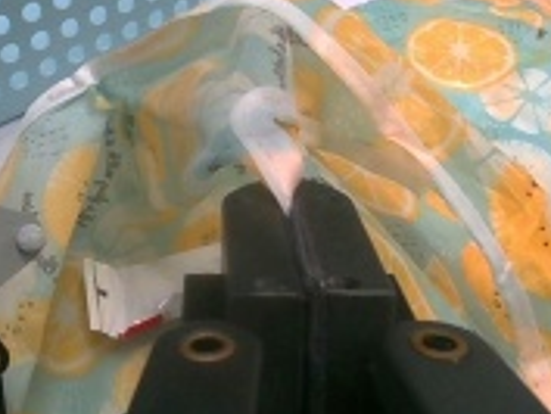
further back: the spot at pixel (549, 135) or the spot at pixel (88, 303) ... spot at pixel (549, 135)
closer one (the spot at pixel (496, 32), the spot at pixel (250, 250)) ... spot at pixel (250, 250)
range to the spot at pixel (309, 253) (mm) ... 88
